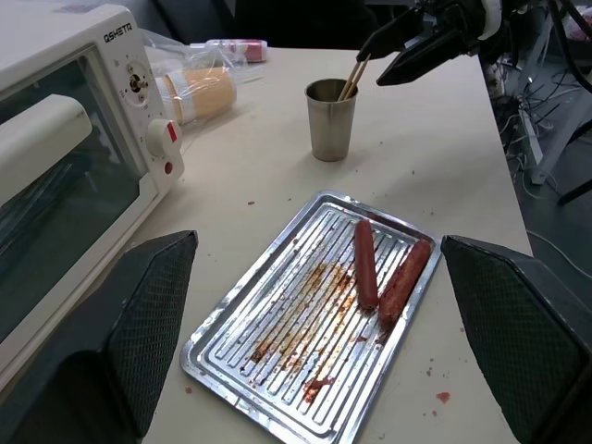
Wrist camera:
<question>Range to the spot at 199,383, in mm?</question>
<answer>275 millimeters</answer>
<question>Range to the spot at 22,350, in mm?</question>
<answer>251 millimeters</answer>
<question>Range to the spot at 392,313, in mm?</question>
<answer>289 millimeters</answer>
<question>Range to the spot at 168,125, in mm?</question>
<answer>357 millimeters</answer>
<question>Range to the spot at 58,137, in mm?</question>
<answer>222 millimeters</answer>
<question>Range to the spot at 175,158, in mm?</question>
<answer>401 millimeters</answer>
